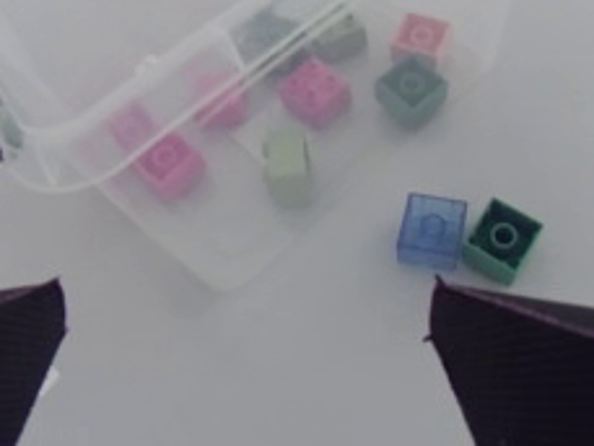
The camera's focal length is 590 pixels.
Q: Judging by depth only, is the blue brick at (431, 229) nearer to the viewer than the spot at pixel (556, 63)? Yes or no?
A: yes
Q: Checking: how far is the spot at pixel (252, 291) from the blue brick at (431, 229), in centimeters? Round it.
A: I get 10 centimeters.
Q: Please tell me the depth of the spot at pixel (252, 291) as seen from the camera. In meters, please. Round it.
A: The spot at pixel (252, 291) sits about 0.31 meters away.
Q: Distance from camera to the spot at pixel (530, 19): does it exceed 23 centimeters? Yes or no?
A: yes
